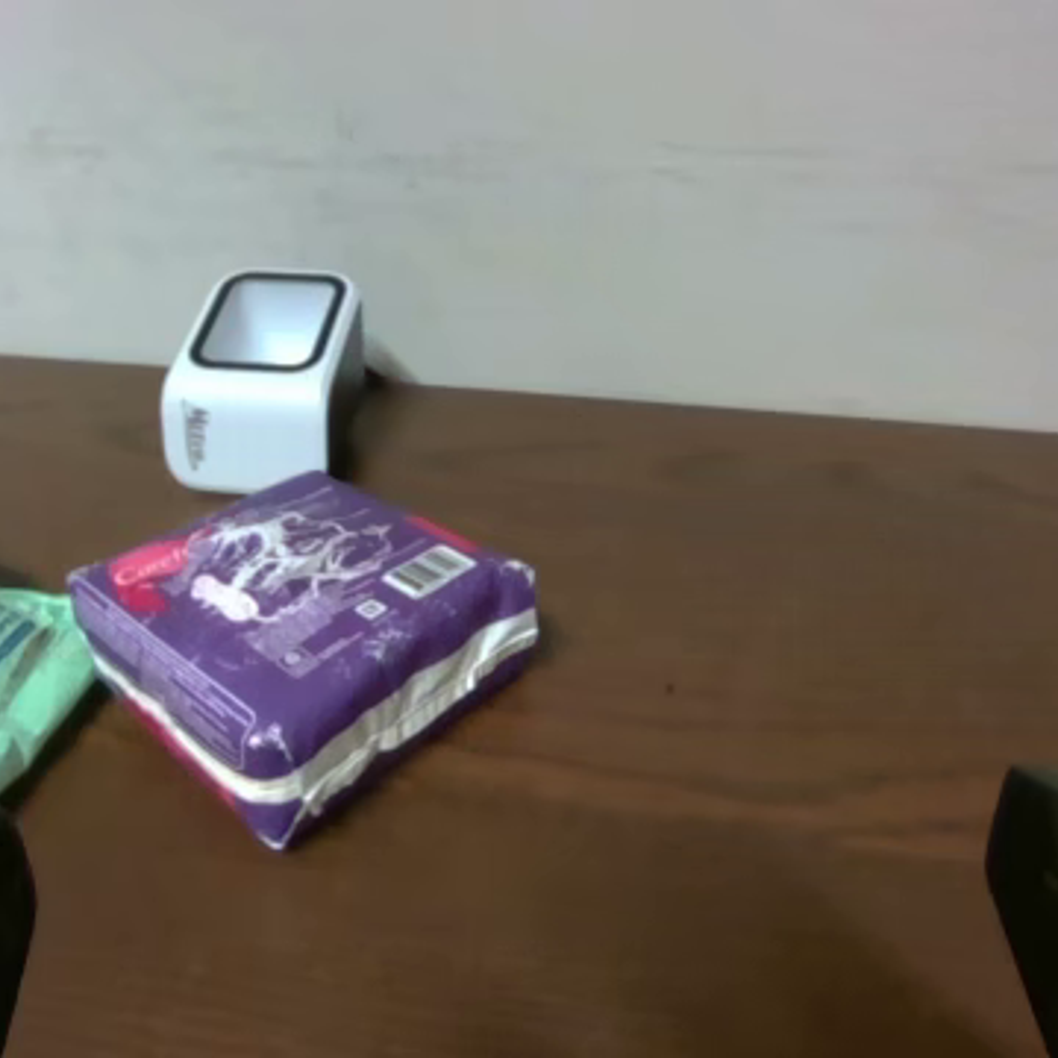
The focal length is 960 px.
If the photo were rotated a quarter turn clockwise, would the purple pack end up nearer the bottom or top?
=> top
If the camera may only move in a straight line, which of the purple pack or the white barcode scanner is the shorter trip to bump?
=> the purple pack
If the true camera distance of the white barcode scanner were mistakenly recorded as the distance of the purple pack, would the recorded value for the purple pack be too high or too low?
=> too high
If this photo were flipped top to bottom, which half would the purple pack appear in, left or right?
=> left
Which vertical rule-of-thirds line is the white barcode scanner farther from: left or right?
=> right
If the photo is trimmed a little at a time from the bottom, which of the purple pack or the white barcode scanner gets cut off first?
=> the purple pack
